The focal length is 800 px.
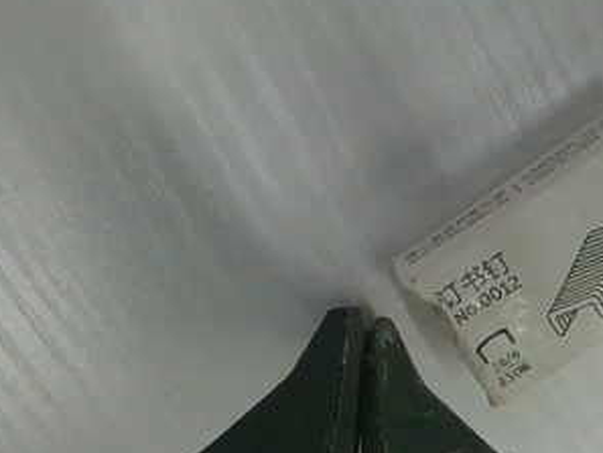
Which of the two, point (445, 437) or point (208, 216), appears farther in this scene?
point (208, 216)

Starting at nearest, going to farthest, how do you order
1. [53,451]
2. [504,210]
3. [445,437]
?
[445,437] < [504,210] < [53,451]

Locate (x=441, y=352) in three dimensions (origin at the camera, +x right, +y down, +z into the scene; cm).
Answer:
(2.7, 2.5, 15.4)

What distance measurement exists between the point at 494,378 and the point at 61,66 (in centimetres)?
9.1

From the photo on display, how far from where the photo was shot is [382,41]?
13.5cm

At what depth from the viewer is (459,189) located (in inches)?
5.66

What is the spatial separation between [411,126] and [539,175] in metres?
0.02

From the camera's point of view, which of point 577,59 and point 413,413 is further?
point 577,59

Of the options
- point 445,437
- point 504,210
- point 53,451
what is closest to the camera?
point 445,437

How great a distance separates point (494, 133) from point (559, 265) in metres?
0.03

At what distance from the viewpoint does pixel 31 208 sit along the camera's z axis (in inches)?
5.56

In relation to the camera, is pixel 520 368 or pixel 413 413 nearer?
pixel 413 413

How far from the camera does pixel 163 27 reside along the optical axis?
5.23 inches

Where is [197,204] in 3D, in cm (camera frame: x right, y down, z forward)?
(-1.8, -0.4, 14.2)

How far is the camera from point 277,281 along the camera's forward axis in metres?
0.15

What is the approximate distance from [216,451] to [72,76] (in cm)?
7.6

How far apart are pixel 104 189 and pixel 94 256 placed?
0.01 meters

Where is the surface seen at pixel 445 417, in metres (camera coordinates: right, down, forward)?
(0.017, 0.023, 0.094)

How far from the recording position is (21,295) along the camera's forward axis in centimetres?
14.6

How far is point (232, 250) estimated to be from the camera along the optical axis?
0.14m

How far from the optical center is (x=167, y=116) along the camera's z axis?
0.14 m

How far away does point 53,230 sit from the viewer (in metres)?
0.14
